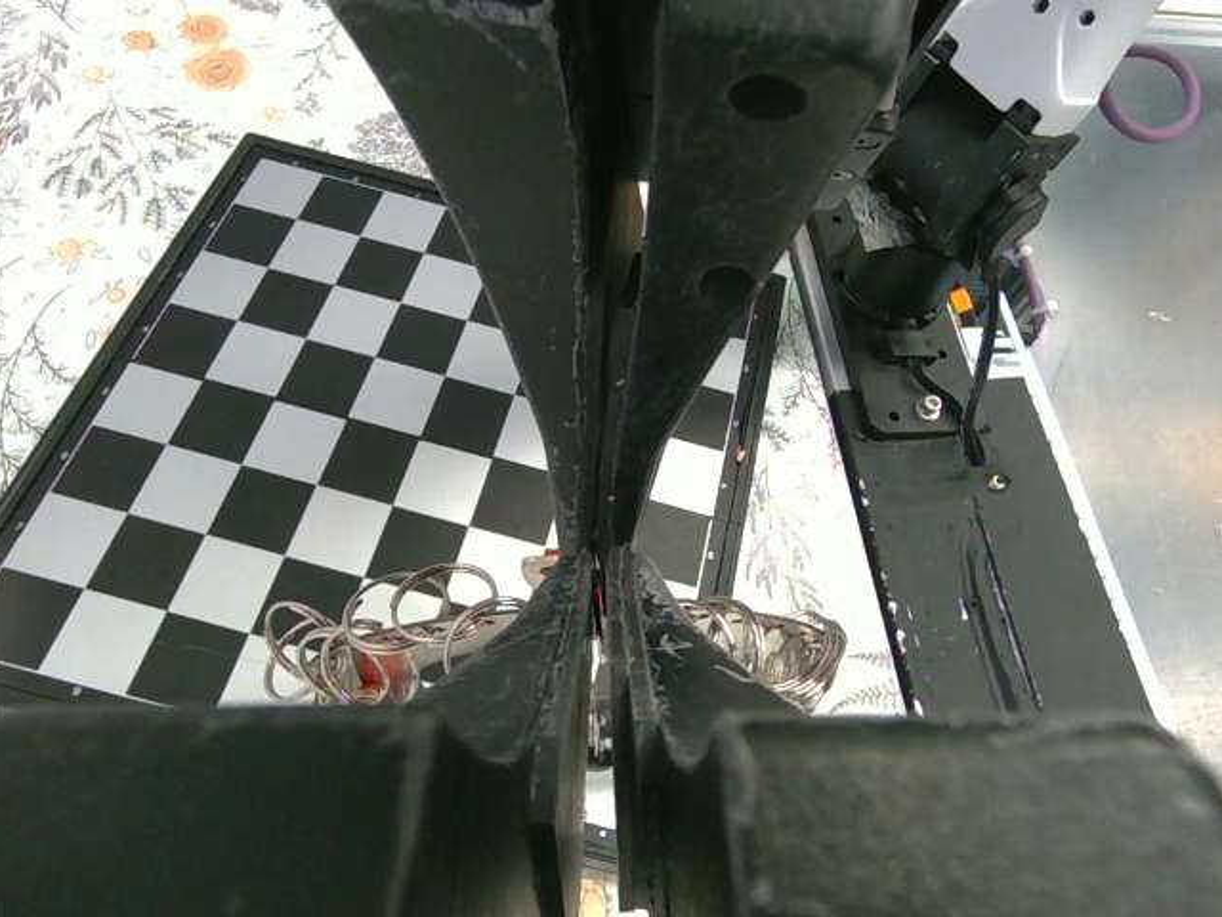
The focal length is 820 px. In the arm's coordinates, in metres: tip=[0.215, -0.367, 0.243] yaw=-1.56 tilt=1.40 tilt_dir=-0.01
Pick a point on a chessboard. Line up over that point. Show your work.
Chessboard: at (287, 453)
Going straight down, the gripper lands at: (555, 778)
Offset right in the image ≈ -0.130 m
Offset up in the image ≈ 0.134 m
Image right, in the arm's axes = (cos(yaw), sin(yaw)) = (cos(-1.56), sin(-1.56)) = (0.011, -1.000)
Image up, in the arm's axes = (-sin(yaw), cos(yaw)) = (1.000, 0.011)
Move = offset right * image right + offset up * image up = -0.130 * (0.011, -1.000) + 0.134 * (1.000, 0.011) = (0.133, 0.131) m
Target = tip + move = (0.215, -0.367) + (0.133, 0.131) = (0.348, -0.236) m
Length of the move = sqrt(0.133^2 + 0.131^2) = 0.187 m
Lined up before moving (within 0.02 m)? 0.187 >= 0.02, so no
